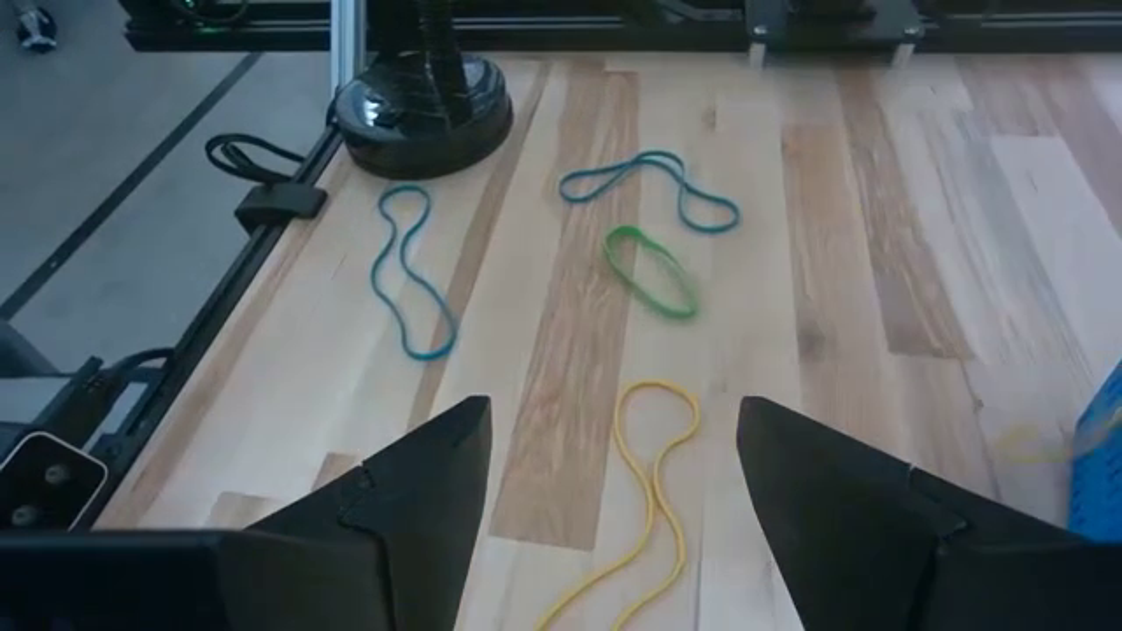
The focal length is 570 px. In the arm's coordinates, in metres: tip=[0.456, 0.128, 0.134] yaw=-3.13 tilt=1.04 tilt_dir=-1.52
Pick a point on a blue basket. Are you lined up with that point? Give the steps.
Blue basket: pixel (1089, 474)
Going straight down, the gripper lands at: (615, 600)
Error right in the image ≈ 0.181 m
Error up in the image ≈ 0.036 m
Image right, in the arm's axes = (cos(yaw), sin(yaw)) = (cos(-3.13), sin(-3.13)) = (-1.000, -0.012)
Image up, in the arm's axes = (-sin(yaw), cos(yaw)) = (0.012, -1.000)
Move = error right × image right + error up × image up = 0.181 × (-1.000, -0.012) + 0.036 × (0.012, -1.000) = (-0.181, -0.038) m
Target = tip + move = (0.456, 0.128) + (-0.181, -0.038) = (0.275, 0.090) m
Length of the move = √((-0.181)² + (-0.038)²) = 0.185 m
Lined up (within 0.02 m)? 0.185 ≥ 0.02, so no
